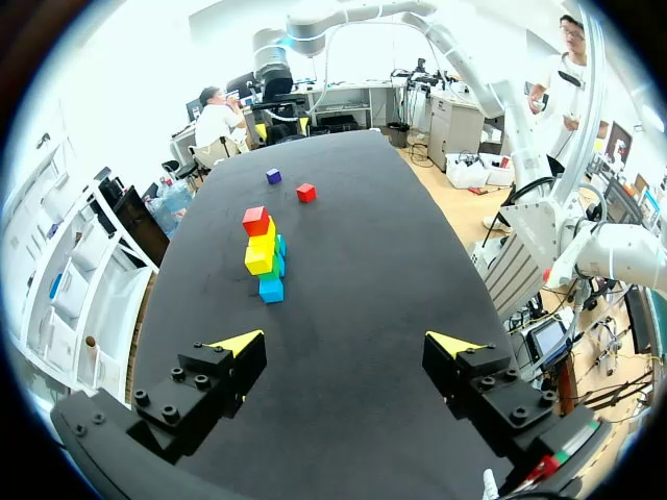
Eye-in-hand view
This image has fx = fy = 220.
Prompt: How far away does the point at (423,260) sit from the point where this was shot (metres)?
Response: 0.364 metres

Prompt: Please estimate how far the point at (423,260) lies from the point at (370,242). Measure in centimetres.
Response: 10.2 centimetres

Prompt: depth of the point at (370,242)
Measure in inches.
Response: 15.8 inches

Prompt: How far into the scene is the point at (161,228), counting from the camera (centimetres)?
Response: 149.5 centimetres

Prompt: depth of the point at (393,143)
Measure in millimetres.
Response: 2298 millimetres

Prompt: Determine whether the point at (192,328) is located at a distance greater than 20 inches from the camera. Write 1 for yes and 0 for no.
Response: 0

